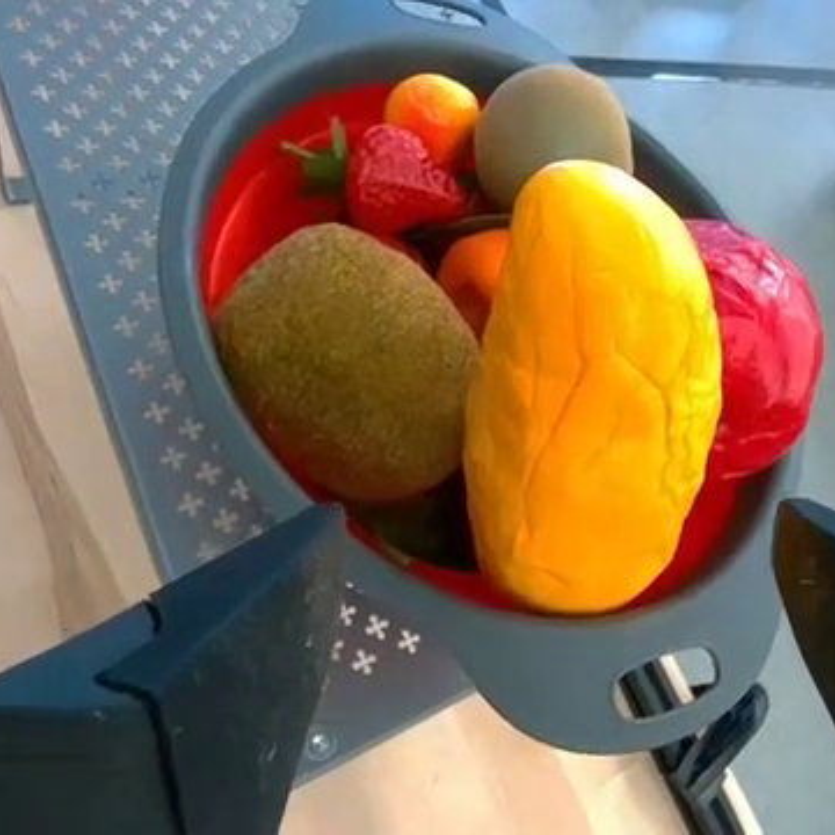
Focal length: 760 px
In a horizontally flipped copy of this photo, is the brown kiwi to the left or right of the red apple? Right.
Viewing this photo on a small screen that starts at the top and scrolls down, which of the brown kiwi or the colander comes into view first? The brown kiwi.
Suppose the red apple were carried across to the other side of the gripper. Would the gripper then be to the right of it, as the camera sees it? Yes.
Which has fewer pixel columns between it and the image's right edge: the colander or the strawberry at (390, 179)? The colander.
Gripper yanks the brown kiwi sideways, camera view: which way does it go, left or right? Right.
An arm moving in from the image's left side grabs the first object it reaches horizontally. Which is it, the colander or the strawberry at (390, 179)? The strawberry.
